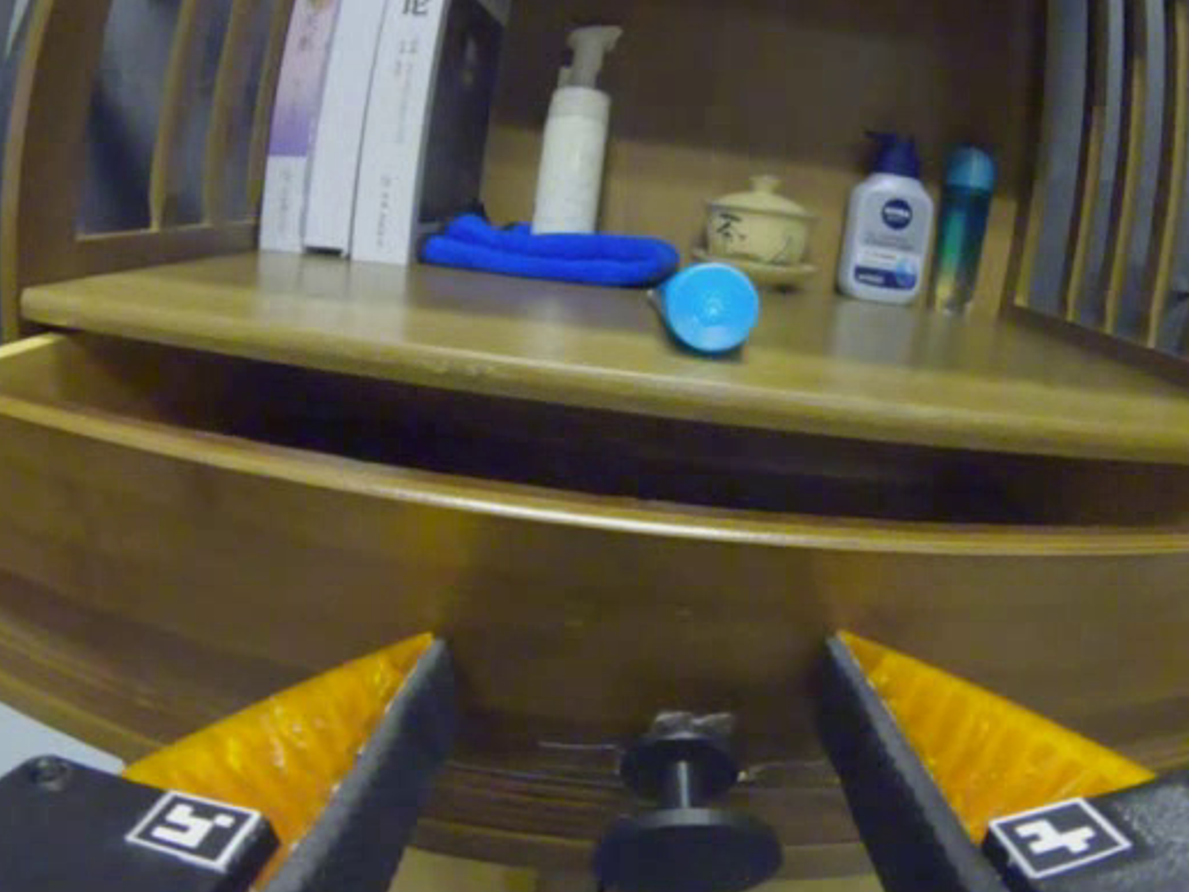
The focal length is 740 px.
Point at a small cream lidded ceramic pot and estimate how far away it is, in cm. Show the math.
Location: (761, 227)
Opposite edges: (706, 206), (810, 250)
Span in the image = sqrt((810 - 706)^2 + (250 - 206)^2) = 113 px
Physical span ≈ 7.6 cm
Distance from the camera = focal length * physical span / span in the image = 740 * 7.6 / 113 = 49.8 cm
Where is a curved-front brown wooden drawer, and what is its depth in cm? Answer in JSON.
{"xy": [639, 602], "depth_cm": 13.8}
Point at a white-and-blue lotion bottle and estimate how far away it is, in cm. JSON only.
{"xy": [888, 222], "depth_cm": 51.2}
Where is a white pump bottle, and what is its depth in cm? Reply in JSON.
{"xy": [572, 134], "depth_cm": 48.4}
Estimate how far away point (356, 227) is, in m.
0.393
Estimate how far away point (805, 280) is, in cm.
49.5
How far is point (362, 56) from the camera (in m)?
0.365
